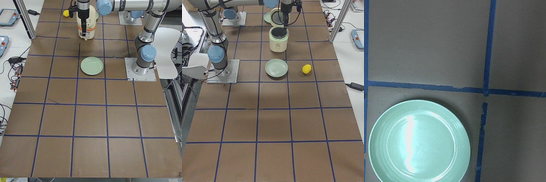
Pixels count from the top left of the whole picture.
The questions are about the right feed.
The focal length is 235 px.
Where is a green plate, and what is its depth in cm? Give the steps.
Position in the image: (418, 149)
Edges: (368, 149), (470, 149)
Size in the image = 470 − 368 = 102 px
Physical size ≈ 20.6 cm
Depth = focal length × physical size / size in the image = 235 × 20.6 / 102 = 47.5 cm
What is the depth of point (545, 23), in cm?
43.8
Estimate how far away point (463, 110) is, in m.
0.47
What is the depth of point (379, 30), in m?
0.47
